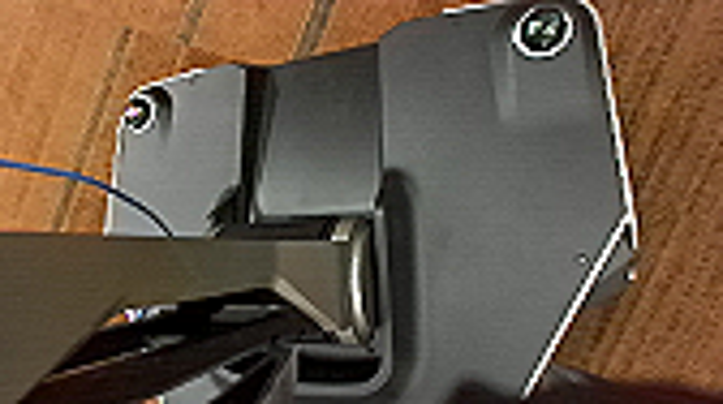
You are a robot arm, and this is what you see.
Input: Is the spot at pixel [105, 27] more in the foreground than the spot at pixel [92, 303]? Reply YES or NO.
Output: NO
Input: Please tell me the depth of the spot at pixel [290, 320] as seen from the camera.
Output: about 30.8 centimeters
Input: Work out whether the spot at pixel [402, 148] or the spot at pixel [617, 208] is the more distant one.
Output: the spot at pixel [402, 148]
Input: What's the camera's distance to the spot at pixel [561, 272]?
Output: about 36.2 centimeters
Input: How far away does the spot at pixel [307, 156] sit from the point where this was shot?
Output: about 50.7 centimeters
